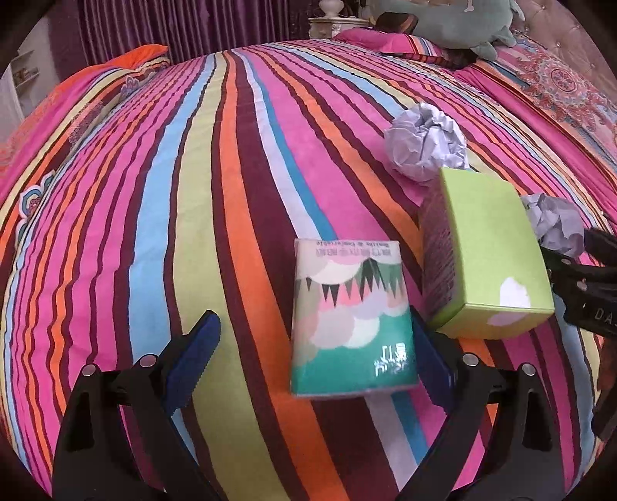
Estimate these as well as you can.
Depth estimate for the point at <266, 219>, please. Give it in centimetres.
14.3 cm
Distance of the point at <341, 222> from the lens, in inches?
5.5 in
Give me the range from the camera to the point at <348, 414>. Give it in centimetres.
8.4 cm
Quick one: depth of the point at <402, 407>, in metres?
0.084 m
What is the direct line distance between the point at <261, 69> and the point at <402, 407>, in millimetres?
553 mm
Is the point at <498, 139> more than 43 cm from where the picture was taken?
no
